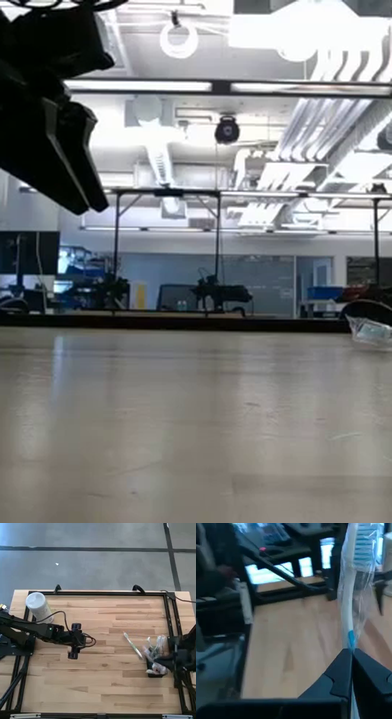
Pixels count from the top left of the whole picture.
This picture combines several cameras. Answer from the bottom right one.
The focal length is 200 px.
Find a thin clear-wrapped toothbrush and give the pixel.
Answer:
(350, 585)

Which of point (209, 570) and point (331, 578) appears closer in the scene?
point (331, 578)

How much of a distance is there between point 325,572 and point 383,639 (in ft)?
1.57

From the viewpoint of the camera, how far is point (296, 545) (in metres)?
1.12

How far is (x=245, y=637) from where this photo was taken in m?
0.68

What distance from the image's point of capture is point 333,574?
0.76m

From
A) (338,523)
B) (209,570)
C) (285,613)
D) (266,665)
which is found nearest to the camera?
(338,523)

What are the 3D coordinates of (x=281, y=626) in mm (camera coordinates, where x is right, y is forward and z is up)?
(-39, 685, -20)

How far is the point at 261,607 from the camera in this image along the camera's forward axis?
2.653ft

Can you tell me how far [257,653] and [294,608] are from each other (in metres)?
0.23

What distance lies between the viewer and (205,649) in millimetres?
1415

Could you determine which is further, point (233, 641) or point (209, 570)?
point (233, 641)

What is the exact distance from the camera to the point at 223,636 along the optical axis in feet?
4.85

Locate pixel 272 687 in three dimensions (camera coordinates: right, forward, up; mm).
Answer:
(-51, 504, -165)

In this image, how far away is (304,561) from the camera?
113.1 cm

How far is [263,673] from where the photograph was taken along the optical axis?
1.788ft

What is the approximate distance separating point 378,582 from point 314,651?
0.26 m

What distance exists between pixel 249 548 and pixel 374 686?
711mm
